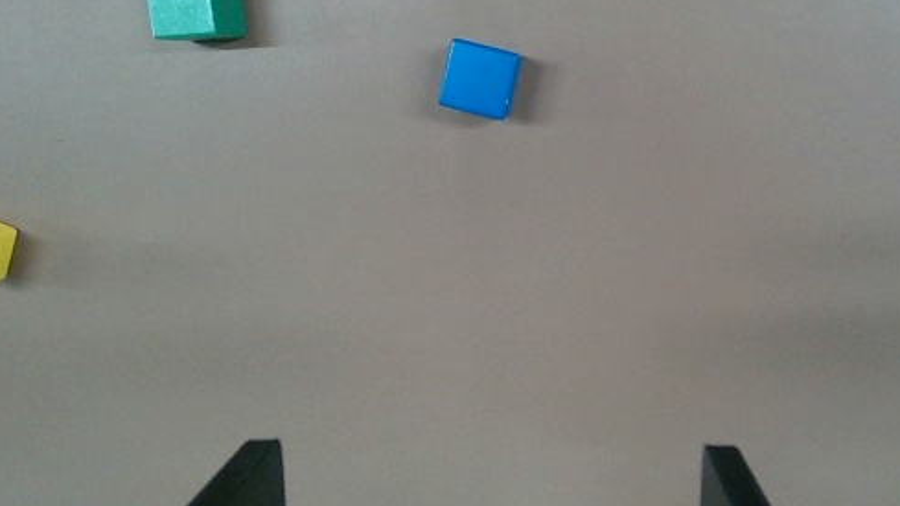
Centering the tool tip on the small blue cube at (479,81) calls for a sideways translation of 1.4 inches left.
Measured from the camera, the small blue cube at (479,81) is 20.1 inches away.
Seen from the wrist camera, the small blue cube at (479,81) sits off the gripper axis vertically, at 4.2 inches up.
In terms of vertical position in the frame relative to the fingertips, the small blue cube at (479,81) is further up.
